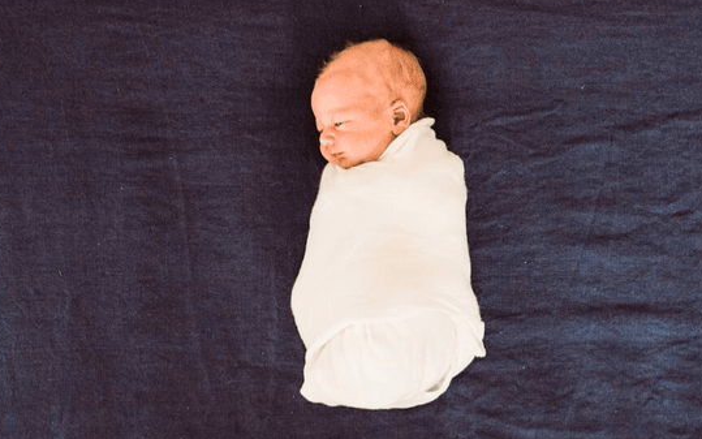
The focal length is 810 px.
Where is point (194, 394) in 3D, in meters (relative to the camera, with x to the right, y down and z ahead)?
(-0.24, 0.27, 1.28)

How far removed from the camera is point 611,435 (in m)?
1.22

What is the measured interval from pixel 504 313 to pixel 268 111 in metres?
0.49

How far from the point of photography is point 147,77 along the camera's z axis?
4.40 ft

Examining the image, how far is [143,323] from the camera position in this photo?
1.30m

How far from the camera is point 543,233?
1.26 meters

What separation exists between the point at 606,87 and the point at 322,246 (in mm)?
518

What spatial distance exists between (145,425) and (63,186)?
40cm

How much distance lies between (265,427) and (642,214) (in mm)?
683

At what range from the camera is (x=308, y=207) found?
1301 mm

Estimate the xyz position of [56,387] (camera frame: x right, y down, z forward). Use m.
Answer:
(-0.46, 0.26, 1.30)

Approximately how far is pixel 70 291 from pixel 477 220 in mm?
648

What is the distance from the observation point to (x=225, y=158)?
1320 millimetres

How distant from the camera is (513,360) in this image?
125 centimetres

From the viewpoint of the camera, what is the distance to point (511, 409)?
124 centimetres

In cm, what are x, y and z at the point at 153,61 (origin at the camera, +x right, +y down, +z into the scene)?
(-31, -25, 134)

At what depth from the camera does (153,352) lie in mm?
1297

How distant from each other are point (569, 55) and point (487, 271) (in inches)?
14.5
